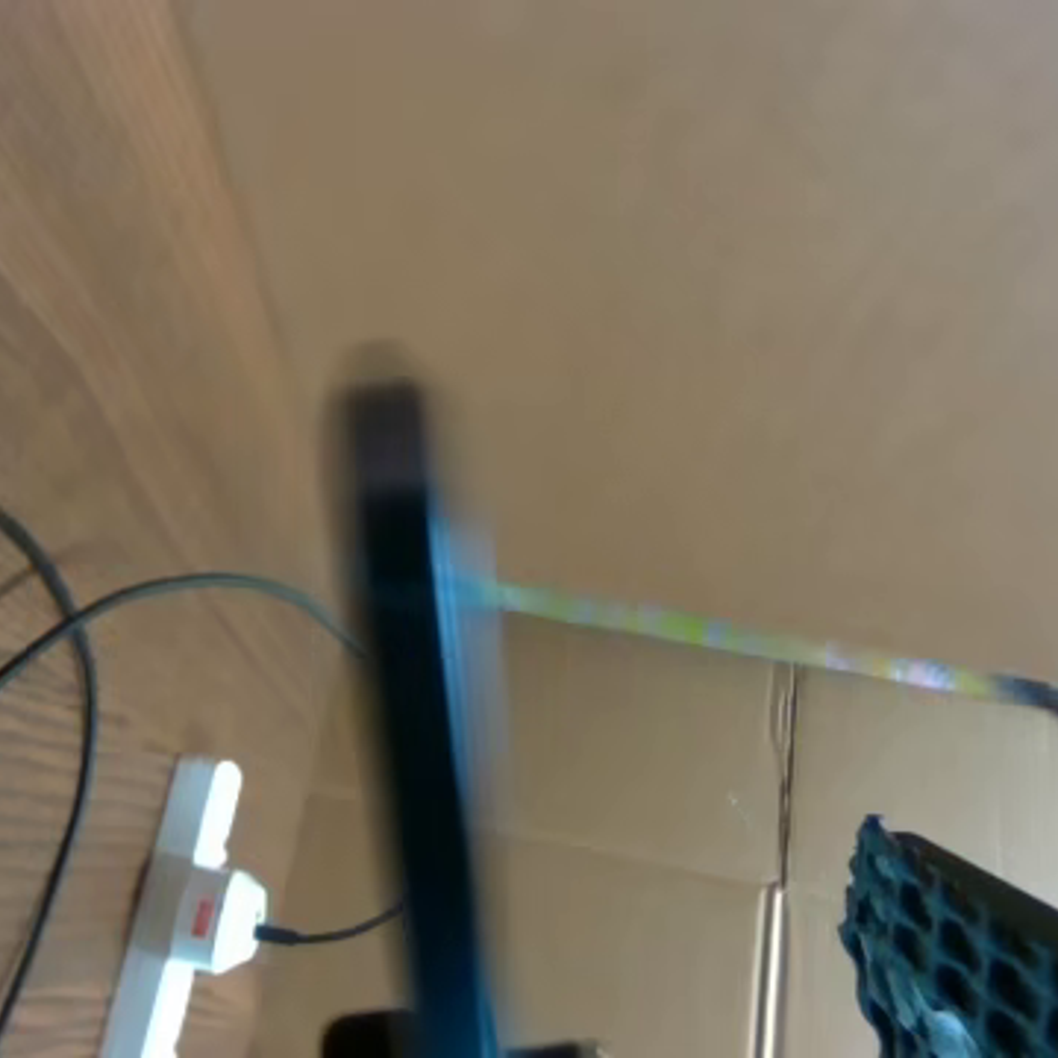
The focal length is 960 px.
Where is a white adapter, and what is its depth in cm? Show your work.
Location: (204, 900)
Edges: (138, 901), (254, 932)
Size in pixels = √((254 − 138)² + (932 − 901)²) = 120 px
True size ≈ 6.3 cm
Depth = focal length × true size / size in pixels = 960 × 6.3 / 120 = 50.4 cm
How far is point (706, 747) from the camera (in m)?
0.926
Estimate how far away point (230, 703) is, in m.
0.607
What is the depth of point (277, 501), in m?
0.642
